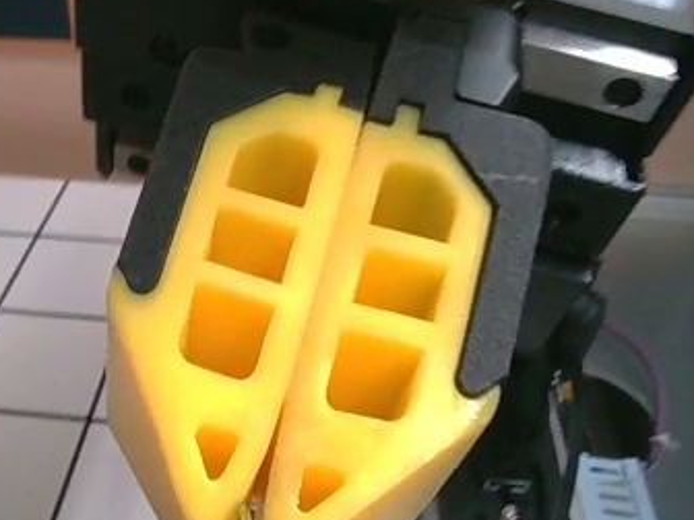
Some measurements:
Give the depth of the point at column 339, row 306 relative to the camera.
Somewhere near 10.5 cm.
How far is the point at column 164, row 380 from me, looking through this camera?
It's 9.7 cm away.
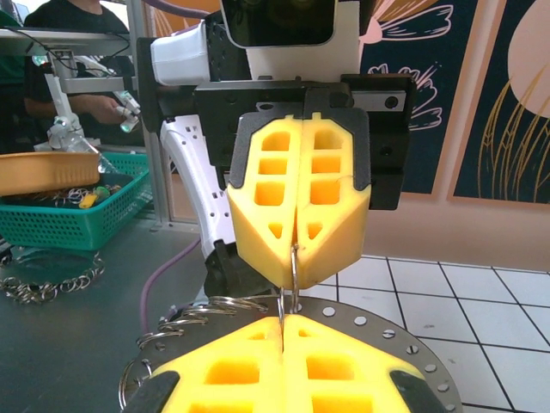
Give the depth of the point at column 264, row 252 relative to the camera.
Somewhere near 11.5 cm.
How far is the point at column 183, row 64 from me, looking through this camera?
It's 37.2 cm away.
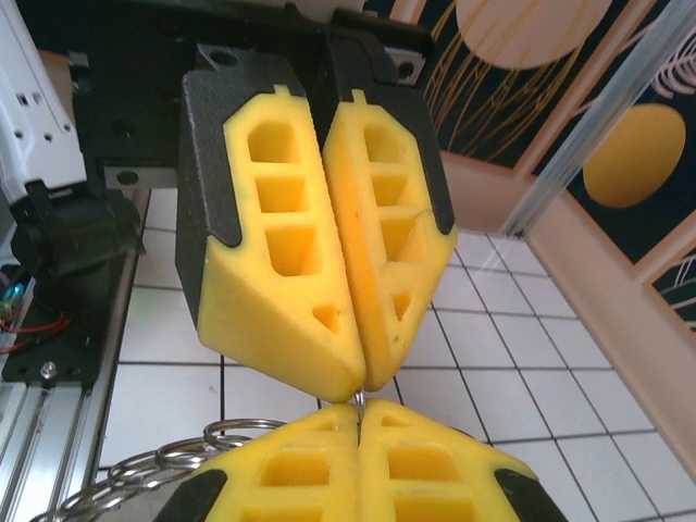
Give the depth of the point at column 357, row 438 relative to the camera.
Somewhere near 7.2 cm.
How far is the point at column 561, row 66 from me, looking through this camera?
It's 70.2 cm away.
